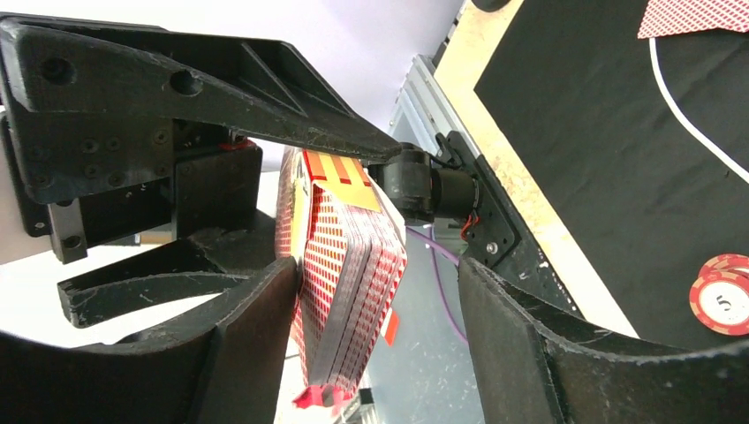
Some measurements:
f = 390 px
Operator: sideways offset the red chip located at (719, 293) vs gripper
Robot: right: 220 mm
Operator: Determine the axial distance between the fingertips and the red chip located at (719, 293).
Robot: roughly 49 mm
